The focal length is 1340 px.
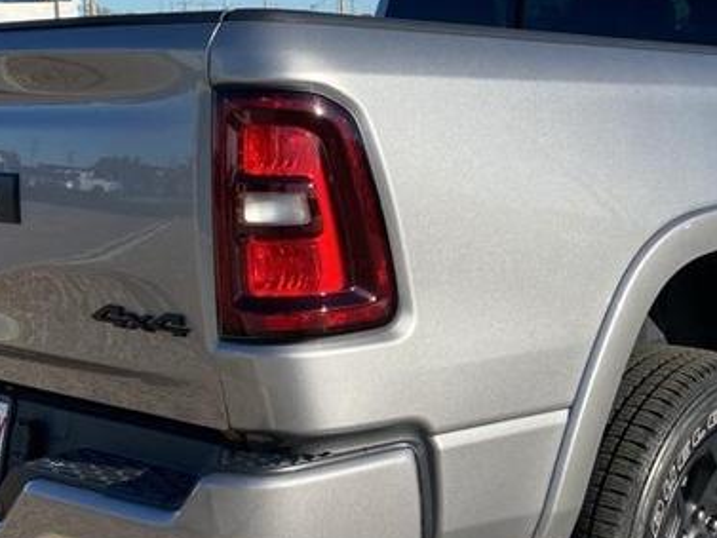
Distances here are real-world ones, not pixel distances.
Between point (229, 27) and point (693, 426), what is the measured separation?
49.1 inches

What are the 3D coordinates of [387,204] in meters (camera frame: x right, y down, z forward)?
(0.05, -0.10, 2.14)

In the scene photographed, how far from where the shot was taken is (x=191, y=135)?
2149 mm

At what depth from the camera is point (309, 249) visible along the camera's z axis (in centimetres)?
211

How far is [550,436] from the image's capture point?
2.40 m

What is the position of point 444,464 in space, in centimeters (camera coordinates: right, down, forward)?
(14, 33, 223)

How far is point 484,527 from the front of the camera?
233 cm

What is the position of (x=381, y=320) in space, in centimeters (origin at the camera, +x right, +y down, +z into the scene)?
(4, 8, 215)

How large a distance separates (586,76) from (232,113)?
0.74 meters

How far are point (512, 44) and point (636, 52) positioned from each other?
36 centimetres

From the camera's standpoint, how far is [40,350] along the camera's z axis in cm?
249

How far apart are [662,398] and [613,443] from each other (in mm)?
144

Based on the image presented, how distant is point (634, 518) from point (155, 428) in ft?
3.08

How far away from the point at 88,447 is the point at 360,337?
60cm

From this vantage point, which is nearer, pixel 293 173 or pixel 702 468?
pixel 293 173

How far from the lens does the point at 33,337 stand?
8.21ft

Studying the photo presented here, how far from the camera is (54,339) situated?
8.05 feet

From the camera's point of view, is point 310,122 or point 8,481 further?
point 8,481

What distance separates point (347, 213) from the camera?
2129mm

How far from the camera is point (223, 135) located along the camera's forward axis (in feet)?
6.93

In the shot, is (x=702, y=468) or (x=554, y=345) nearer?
(x=554, y=345)
